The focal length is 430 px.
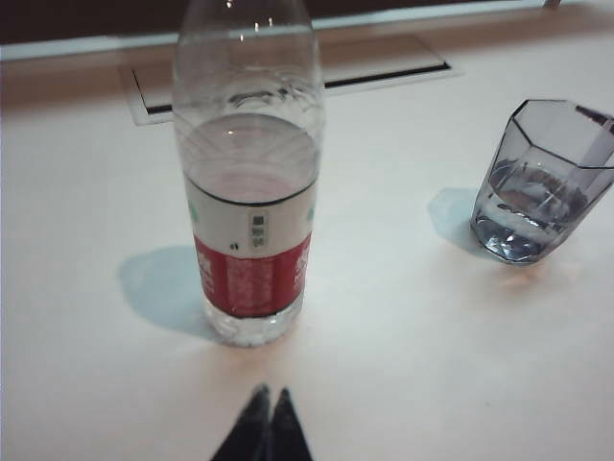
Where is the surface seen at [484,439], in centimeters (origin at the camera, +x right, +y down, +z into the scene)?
(9.7, 11.9, 25.1)

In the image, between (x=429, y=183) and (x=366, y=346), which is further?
(x=429, y=183)

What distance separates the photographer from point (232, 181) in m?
0.17

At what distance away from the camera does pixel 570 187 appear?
0.28 metres

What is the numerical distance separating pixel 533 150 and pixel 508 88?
307 millimetres

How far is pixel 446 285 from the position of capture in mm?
324

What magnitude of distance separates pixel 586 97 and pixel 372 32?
28.8 cm

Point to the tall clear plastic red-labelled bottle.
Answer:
[249, 193]

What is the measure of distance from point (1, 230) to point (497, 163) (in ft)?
1.19

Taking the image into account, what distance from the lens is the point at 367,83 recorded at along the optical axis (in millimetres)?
515

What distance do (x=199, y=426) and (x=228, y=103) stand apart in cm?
17.9

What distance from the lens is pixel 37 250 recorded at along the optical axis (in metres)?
0.31

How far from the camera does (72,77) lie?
464 mm

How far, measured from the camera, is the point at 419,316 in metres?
0.30

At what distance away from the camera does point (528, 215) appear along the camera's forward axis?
12.21 inches

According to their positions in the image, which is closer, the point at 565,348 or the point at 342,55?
the point at 565,348

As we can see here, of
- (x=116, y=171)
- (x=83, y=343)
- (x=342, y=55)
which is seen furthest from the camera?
(x=342, y=55)

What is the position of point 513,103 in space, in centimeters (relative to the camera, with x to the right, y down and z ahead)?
(23.3, -15.1, 51.4)
